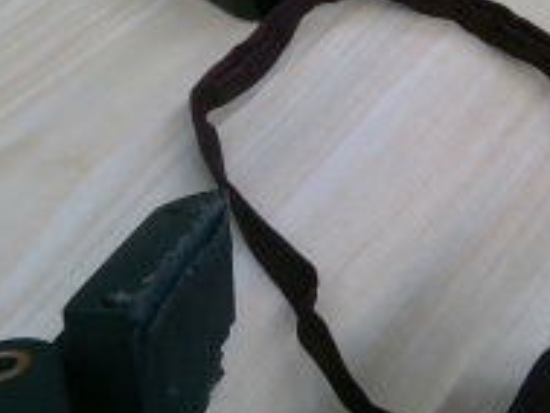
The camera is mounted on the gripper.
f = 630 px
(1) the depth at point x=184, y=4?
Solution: The estimated depth of point x=184, y=4 from the camera is 8.2in.
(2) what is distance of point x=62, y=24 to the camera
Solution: The depth of point x=62, y=24 is 8.1in.
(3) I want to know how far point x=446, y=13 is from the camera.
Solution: The depth of point x=446, y=13 is 8.0in.
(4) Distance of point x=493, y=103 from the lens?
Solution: Seen from the camera, point x=493, y=103 lies at a depth of 7.5in.
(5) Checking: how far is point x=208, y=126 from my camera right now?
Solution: Along the camera's viewing axis, point x=208, y=126 is 7.1in out.
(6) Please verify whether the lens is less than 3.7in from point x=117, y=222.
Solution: no
